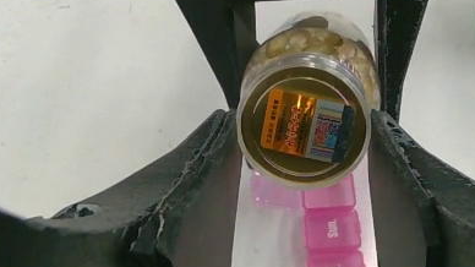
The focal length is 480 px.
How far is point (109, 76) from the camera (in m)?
0.43
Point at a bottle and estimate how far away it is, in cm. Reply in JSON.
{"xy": [309, 96], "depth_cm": 13.9}
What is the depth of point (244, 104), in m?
0.14
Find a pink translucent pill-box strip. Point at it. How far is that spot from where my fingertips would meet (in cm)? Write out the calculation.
Where the fingertips would meet: pixel (305, 123), depth ≈ 14.9 cm
Pink translucent pill-box strip: pixel (331, 228), depth ≈ 33.1 cm
Ahead = object depth − fingertip depth = 33.1 − 14.9 = 18.2 cm
Right of the fingertips ≈ 1.8 cm
Down from the fingertips ≈ 9.5 cm
Total distance = √(ahead² + right² + down²) = √(18.2² + 1.8² + 9.5²) = 20.6 cm
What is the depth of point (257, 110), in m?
0.14
